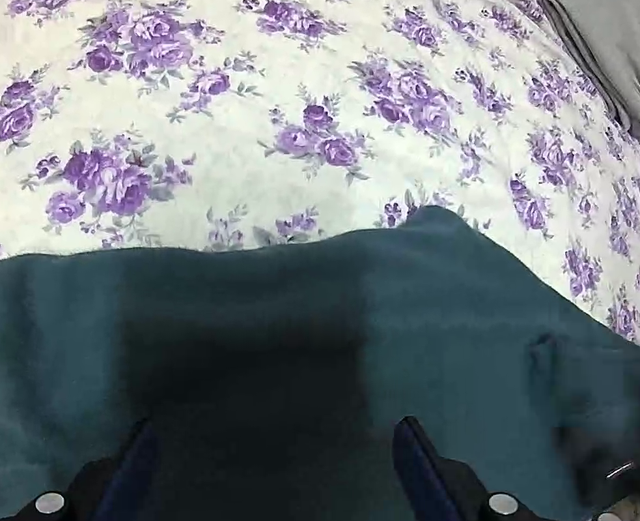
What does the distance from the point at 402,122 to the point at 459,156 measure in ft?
0.137

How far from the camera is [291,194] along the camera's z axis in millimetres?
181

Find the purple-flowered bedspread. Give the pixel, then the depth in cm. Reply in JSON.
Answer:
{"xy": [213, 111], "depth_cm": 18.3}

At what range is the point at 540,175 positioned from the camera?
0.277 metres

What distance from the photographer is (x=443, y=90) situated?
0.840ft

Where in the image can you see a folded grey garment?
[612,51]

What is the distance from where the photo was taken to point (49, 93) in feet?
0.504

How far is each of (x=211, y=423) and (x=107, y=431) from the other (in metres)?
0.037

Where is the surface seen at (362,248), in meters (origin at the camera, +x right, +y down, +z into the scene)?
(0.017, -0.005, 0.162)

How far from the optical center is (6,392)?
100 mm

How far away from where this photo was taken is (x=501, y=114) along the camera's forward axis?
281mm

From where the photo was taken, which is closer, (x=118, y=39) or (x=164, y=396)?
(x=164, y=396)

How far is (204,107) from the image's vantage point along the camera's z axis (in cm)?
18.1

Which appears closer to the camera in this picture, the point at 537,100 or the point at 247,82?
the point at 247,82

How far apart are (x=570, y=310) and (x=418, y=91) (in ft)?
0.563

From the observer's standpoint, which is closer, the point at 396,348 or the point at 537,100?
the point at 396,348

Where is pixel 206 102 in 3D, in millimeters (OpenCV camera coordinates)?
(-53, -80, 183)

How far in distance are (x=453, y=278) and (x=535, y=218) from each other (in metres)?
0.122

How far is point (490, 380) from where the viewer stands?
0.179m
